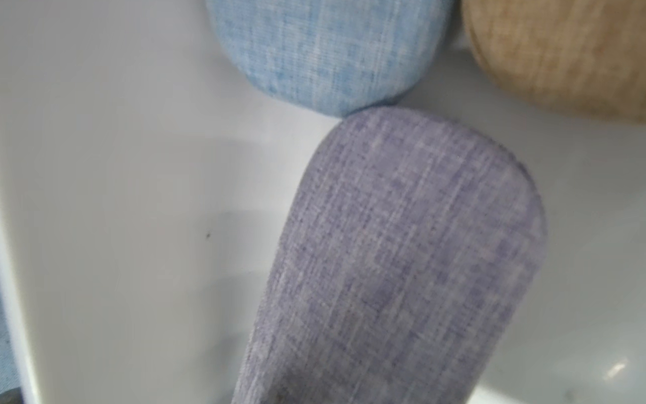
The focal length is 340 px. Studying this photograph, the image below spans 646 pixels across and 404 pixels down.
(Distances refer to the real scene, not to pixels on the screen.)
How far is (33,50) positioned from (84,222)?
3.2 cm

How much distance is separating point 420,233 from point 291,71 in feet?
0.144

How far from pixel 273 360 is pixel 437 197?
54 mm

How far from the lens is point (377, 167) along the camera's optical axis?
7.2 centimetres

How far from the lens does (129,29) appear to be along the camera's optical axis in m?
0.081

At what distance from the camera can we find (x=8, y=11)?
0.220ft

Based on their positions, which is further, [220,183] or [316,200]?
[220,183]

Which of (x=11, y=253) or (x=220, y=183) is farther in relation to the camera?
(x=220, y=183)

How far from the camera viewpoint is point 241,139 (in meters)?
0.102

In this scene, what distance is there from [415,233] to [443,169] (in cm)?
1.3

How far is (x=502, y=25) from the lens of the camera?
6.0 cm

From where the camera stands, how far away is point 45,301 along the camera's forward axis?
7.8cm

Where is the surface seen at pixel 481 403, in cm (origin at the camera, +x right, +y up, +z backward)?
(5.1, -6.1, -9.9)

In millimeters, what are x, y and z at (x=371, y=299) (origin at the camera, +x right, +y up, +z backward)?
(11, -20, -72)

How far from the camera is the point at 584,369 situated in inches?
3.31

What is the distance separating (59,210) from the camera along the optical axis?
7.7 cm
